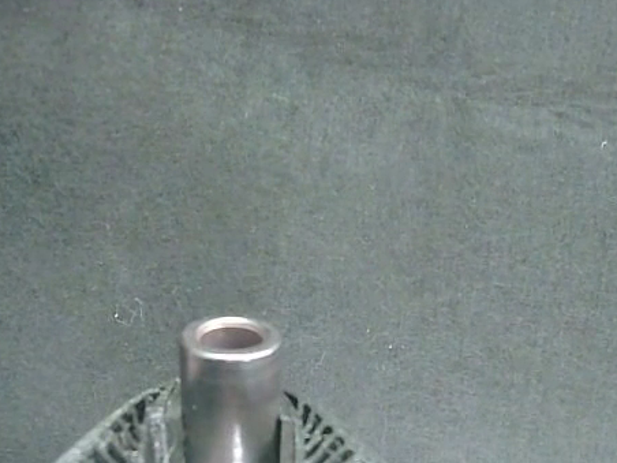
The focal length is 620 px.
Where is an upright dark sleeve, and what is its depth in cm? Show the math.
Pixel: (231, 365)
Edges: (183, 420), (277, 420)
Span in the image = 277 − 183 = 94 px
Physical span ≈ 1.8 cm
Distance = focal length × physical span ÷ span in the image = 620 × 1.8 ÷ 94 = 11.9 cm
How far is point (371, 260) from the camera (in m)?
0.24
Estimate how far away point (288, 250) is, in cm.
23.4
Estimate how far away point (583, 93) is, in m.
0.25
